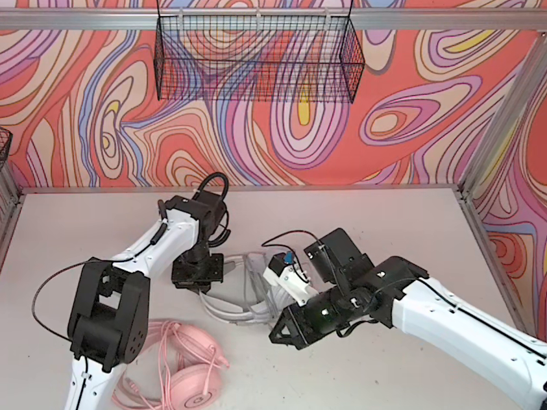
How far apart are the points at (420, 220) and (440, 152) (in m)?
0.188
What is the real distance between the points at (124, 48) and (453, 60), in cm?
71.0
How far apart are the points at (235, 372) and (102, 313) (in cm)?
38.1
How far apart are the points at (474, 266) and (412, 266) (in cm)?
60.8
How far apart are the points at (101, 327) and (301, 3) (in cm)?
73.4
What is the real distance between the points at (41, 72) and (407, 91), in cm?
82.0
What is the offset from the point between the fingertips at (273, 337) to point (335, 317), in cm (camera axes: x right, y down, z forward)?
7.8, -5.2, -11.1
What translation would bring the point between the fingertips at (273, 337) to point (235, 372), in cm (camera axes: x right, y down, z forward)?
-6.0, 9.3, 11.8
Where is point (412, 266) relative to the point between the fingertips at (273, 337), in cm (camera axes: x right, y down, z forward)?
15.4, -13.2, -20.2
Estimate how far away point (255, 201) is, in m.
1.263
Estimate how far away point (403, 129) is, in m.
1.167
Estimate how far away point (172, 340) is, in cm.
88.3
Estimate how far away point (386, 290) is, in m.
0.577
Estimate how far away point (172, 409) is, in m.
0.817
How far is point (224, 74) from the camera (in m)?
1.051
